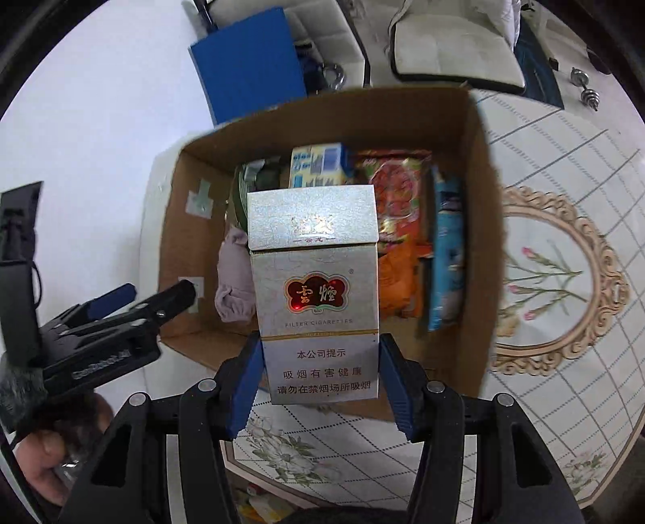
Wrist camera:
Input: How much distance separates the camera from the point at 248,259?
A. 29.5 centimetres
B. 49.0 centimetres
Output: A
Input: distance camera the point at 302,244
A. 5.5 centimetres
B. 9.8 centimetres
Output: B
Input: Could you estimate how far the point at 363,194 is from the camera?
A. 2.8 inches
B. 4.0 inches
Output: B
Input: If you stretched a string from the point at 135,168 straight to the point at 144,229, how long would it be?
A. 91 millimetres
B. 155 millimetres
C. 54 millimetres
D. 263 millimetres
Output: B
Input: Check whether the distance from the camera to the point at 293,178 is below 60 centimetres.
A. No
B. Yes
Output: B
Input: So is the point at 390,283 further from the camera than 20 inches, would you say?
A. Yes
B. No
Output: B
